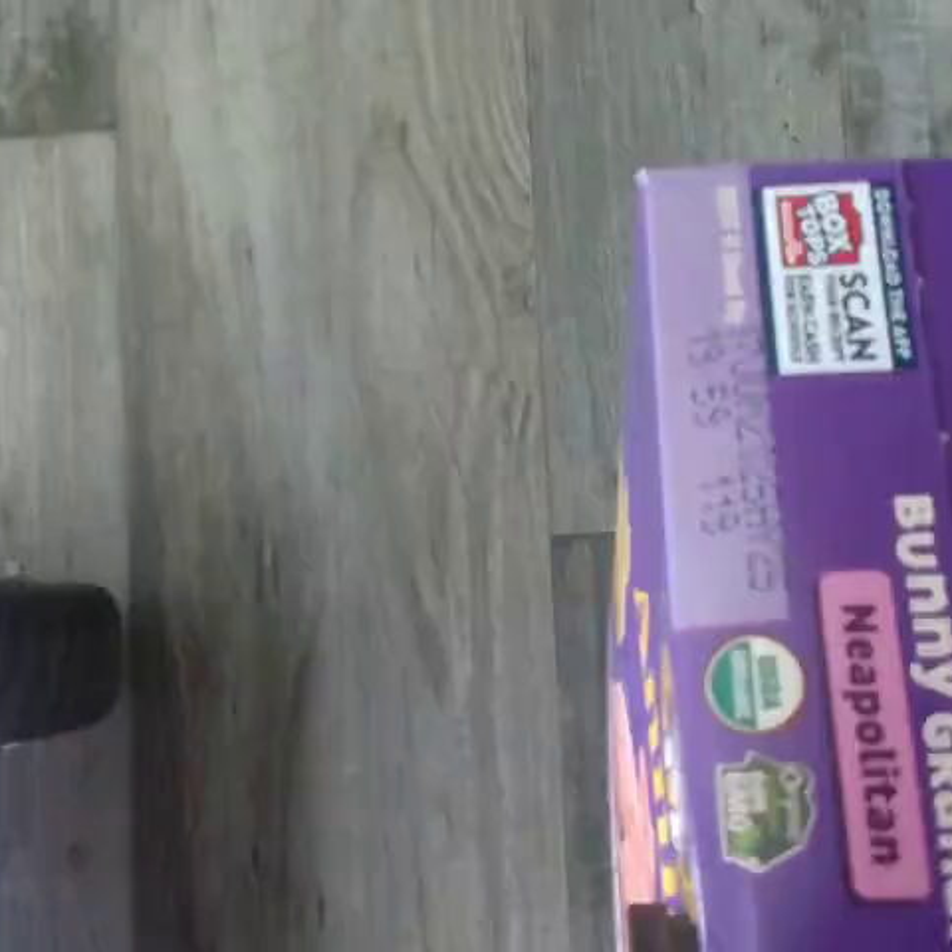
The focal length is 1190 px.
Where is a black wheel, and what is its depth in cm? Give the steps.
Position in the image: (18, 655)
Edge pixels: (16, 581), (21, 740)
Apparent size = √((21 − 16)² + (740 − 581)²) = 159 px
Actual size ≈ 5.6 cm
Distance = focal length × actual size / apparent size = 1190 × 5.6 / 159 = 41.9 cm
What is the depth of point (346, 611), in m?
0.542
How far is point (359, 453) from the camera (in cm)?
54.7
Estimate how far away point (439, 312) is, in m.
0.549
